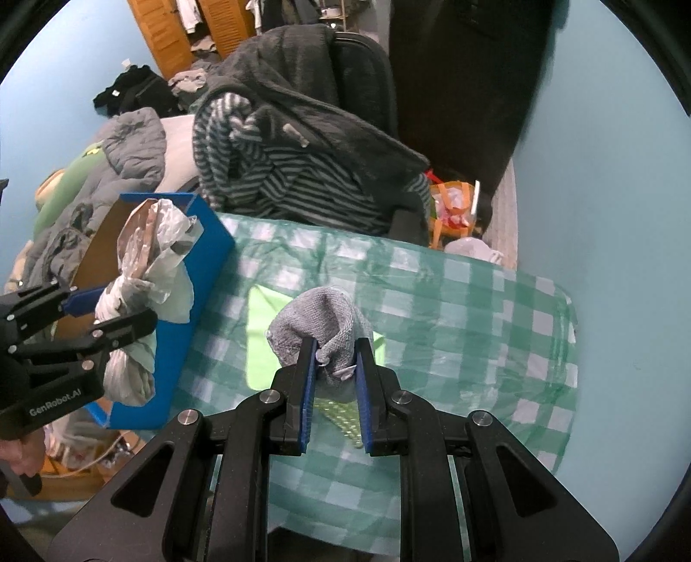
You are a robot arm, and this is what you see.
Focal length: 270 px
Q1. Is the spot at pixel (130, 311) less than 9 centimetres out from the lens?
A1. No.

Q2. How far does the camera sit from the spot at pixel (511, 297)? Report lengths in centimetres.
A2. ~29.2 centimetres.

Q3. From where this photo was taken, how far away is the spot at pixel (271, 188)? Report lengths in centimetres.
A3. ~57.5 centimetres.

